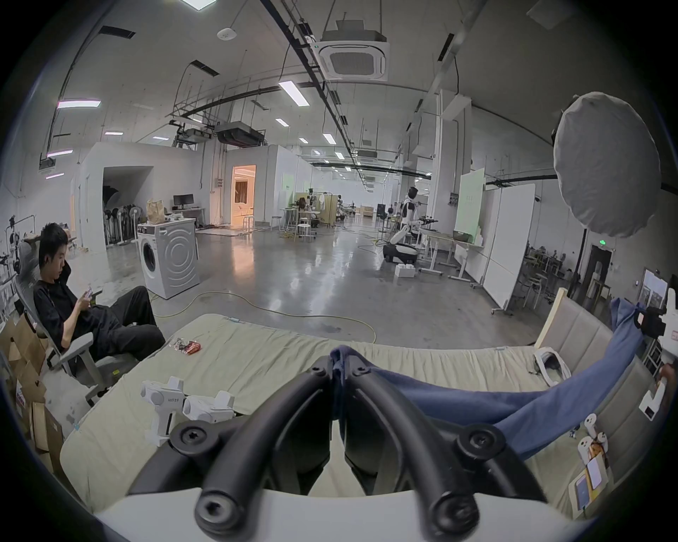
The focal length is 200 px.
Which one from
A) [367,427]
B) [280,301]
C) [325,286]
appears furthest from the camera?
[325,286]

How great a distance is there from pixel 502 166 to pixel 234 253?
7.89m

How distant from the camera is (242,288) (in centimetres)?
226.3

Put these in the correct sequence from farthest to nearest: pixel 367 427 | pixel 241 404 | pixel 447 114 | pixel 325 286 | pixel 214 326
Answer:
1. pixel 447 114
2. pixel 325 286
3. pixel 214 326
4. pixel 241 404
5. pixel 367 427

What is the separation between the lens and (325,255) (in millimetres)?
3984

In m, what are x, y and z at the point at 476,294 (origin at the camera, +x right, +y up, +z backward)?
(2.228, -0.364, -2.743)

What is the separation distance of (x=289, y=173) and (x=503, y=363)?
7.35 m

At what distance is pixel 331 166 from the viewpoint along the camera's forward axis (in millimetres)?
6222

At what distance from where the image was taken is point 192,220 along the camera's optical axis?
186.4 centimetres

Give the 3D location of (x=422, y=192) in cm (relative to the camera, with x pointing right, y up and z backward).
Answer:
(279.1, 266.4, -598.0)

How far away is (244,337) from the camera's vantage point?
81.5 cm

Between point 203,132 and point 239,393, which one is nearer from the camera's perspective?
point 239,393

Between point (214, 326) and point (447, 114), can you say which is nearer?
point (214, 326)

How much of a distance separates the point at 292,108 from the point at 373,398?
7.07 m

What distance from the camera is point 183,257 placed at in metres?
1.82

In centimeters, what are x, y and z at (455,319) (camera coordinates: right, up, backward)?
(133.7, -54.2, -201.4)

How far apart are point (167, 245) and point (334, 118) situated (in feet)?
17.25

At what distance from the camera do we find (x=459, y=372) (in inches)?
27.06

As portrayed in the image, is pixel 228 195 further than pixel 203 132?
Yes

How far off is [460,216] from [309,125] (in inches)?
219.32

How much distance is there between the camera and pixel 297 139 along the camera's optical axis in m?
6.06

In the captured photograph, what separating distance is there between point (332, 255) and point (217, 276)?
7.337 ft

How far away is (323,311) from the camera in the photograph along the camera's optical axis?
6.572 feet
